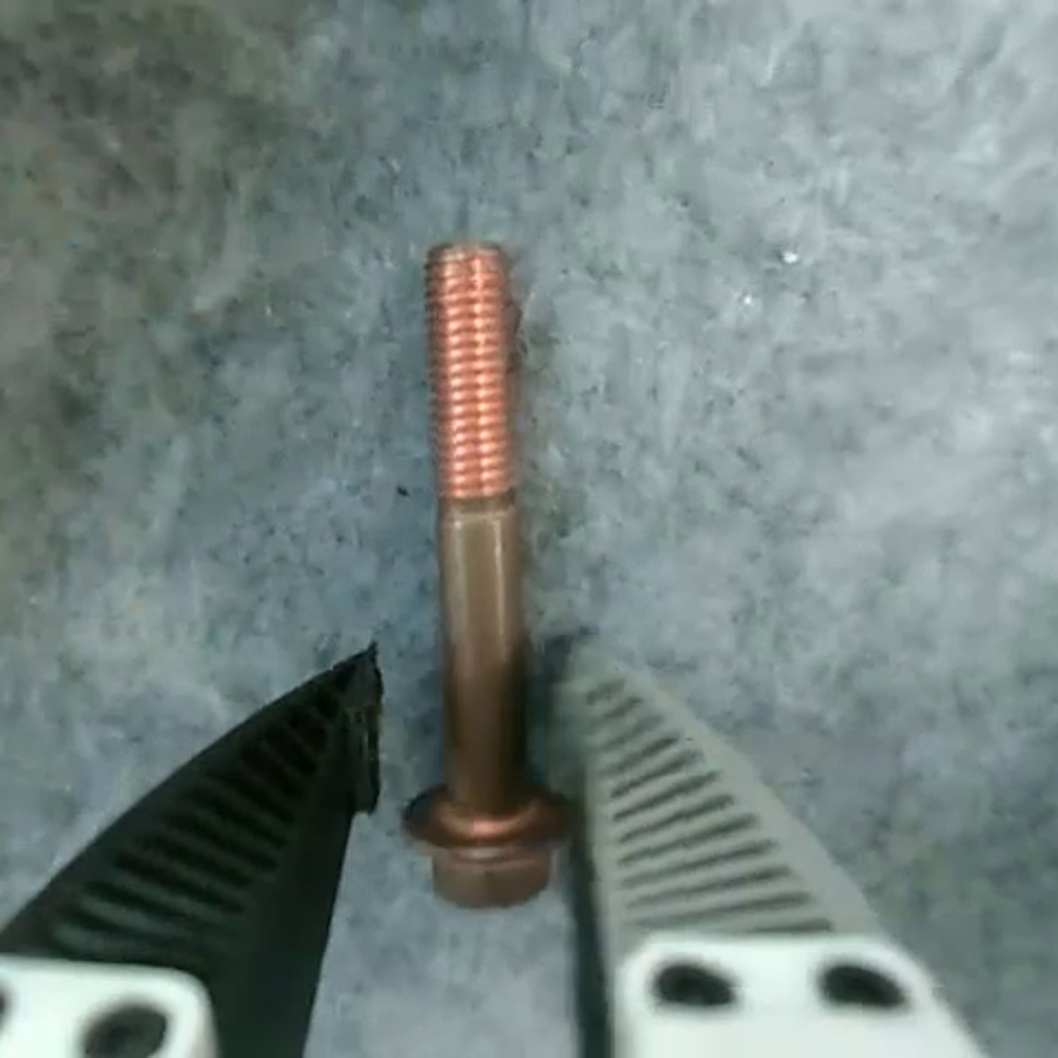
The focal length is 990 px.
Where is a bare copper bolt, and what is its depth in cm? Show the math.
Position in the image: (479, 574)
Edges: (484, 245), (484, 904)
Span in the image = 904 - 245 = 659 px
Physical span ≈ 7.5 cm
Depth = focal length * physical span / span in the image = 990 * 7.5 / 659 = 11.3 cm
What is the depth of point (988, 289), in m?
0.110
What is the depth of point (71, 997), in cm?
7.3
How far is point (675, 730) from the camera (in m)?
0.107
